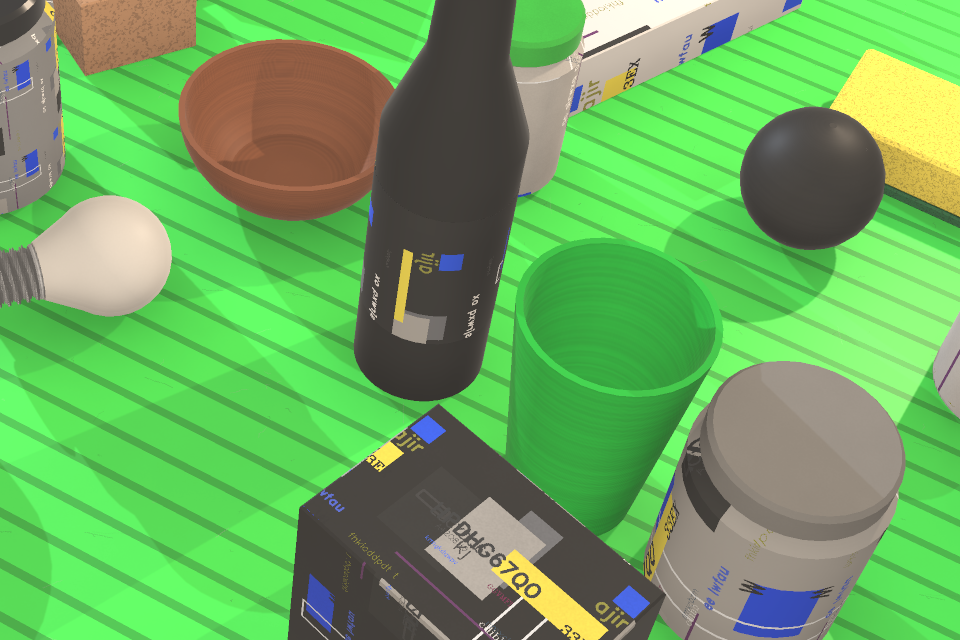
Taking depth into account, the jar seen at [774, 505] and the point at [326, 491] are 17.8 cm apart.
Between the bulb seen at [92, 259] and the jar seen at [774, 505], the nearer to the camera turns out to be the jar.
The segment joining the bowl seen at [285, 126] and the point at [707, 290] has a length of 27.8 cm.
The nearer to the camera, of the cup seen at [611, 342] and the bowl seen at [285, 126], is the cup.
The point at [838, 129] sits 78.1 cm from the camera.
